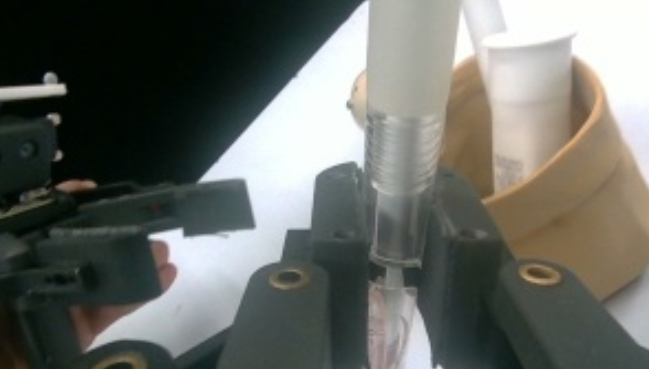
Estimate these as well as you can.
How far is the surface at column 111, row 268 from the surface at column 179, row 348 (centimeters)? 18.0
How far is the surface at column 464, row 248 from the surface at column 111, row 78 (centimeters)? 83.3
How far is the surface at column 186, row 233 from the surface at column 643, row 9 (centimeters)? 26.9
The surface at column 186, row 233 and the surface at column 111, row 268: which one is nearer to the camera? surface at column 111, row 268
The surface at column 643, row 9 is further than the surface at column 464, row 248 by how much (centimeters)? 18.0
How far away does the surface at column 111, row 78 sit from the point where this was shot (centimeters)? 80.2
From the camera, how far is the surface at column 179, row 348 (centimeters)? 31.0
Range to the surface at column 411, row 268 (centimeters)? 9.2
